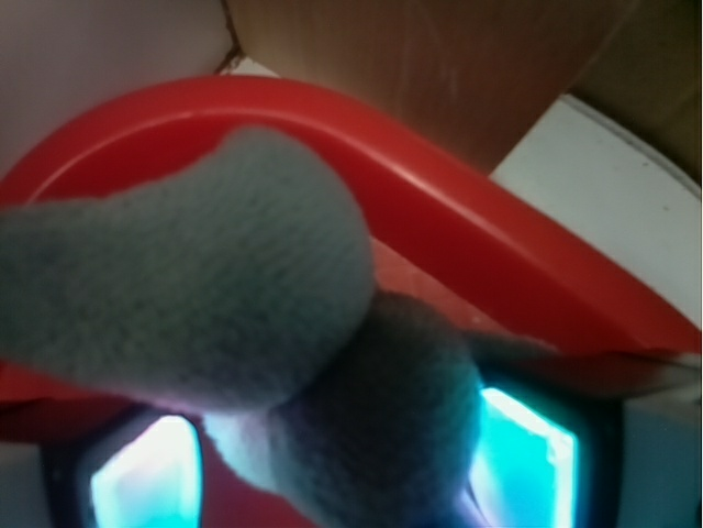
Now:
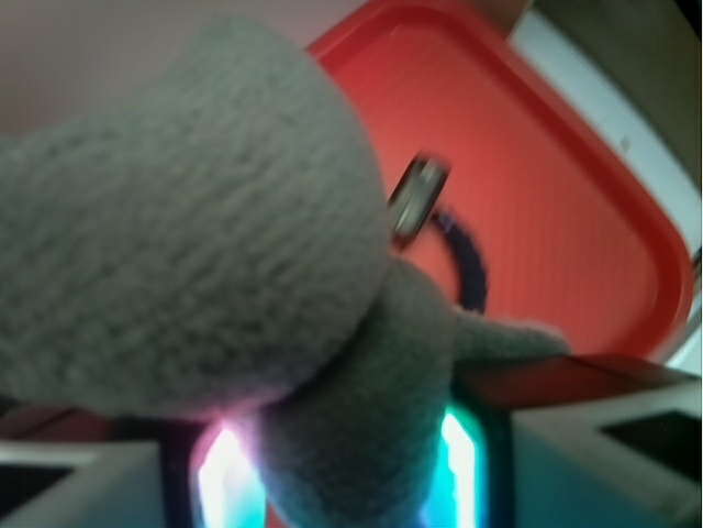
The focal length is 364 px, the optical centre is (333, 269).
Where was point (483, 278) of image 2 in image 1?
out of view
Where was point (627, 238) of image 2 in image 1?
out of view
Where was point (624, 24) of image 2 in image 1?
out of view
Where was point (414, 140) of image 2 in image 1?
out of view
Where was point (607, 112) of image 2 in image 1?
out of view
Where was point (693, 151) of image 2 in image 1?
out of view
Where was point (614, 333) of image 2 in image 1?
out of view
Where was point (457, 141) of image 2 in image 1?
out of view
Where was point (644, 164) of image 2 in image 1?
out of view
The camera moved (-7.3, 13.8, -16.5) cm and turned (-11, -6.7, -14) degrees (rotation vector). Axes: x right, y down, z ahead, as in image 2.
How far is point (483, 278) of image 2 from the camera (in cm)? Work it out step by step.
Match in image 1: out of view, so can't triangulate
Estimated depth: about 22.9 cm
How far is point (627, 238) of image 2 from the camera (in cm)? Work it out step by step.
Match in image 1: out of view, so can't triangulate
Estimated depth: about 23.1 cm
